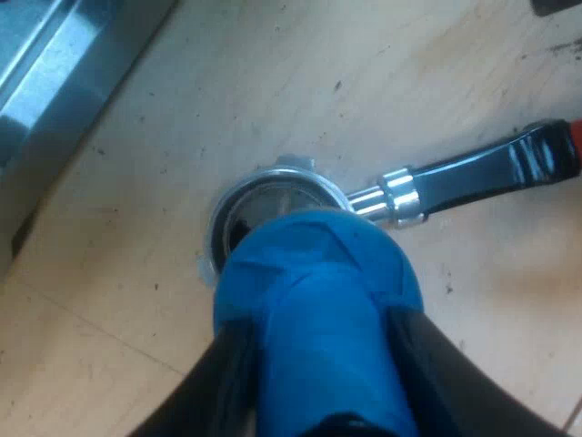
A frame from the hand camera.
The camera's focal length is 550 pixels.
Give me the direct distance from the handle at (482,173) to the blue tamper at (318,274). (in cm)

about 14 centimetres

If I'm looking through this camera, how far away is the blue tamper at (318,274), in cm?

about 12 centimetres

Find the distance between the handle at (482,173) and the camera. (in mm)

about 232 millimetres

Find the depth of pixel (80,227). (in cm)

about 24 centimetres

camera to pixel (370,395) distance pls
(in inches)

about 3 inches

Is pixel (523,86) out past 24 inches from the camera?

no

